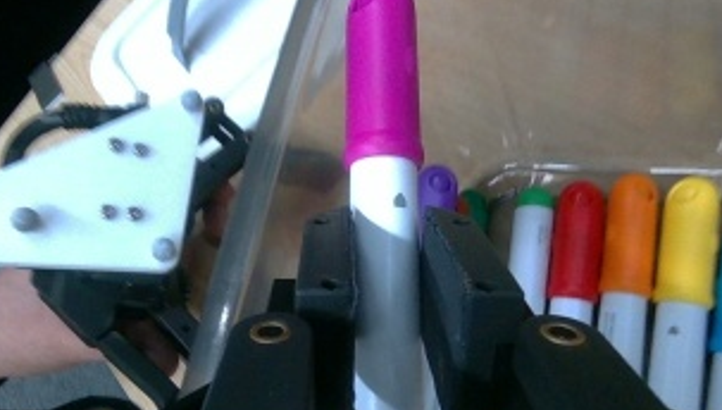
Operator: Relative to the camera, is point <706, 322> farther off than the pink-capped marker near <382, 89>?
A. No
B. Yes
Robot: B
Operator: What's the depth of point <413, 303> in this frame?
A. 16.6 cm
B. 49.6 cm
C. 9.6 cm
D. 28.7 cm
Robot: C
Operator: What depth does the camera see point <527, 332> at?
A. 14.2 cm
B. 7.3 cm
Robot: B
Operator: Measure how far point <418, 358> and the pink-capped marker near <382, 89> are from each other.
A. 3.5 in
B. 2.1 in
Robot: B
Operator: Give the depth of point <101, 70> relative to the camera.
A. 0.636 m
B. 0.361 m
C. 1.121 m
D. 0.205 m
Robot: B
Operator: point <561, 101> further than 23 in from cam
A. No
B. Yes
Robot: A
